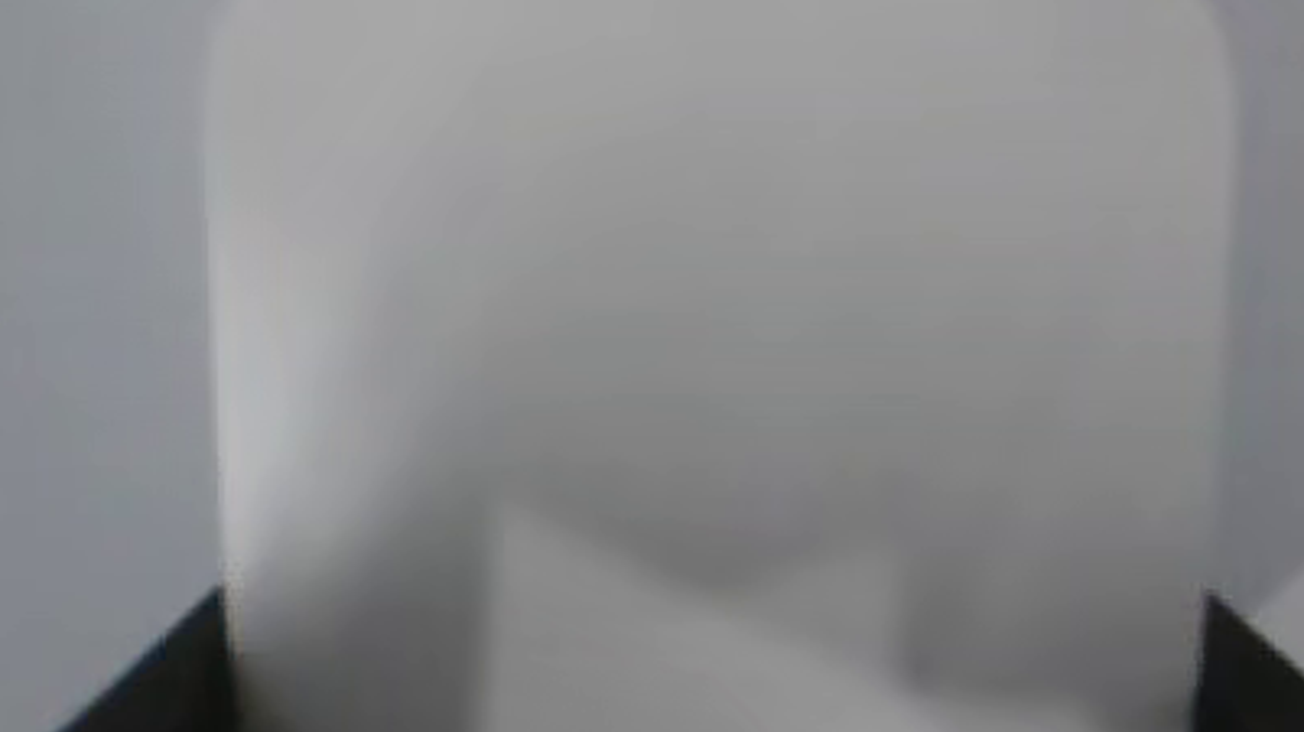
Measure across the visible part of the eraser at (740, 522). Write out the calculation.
Actual size ≈ 6.1 cm
Opposite edges: (222, 522), (1208, 522)
Size in pixels = 1208 - 222 = 986 px
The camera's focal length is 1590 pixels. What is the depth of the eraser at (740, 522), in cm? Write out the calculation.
Distance from the camera = focal length × actual size / size in pixels = 1590 × 6.1 / 986 = 9.8 cm
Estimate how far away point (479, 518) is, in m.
0.10
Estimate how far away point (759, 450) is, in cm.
9.8
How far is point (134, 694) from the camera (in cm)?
9.8
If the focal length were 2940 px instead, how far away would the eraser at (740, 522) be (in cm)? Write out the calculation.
Distance from the camera = focal length × actual size / size in pixels = 2940 × 6.1 / 986 = 18.2 cm
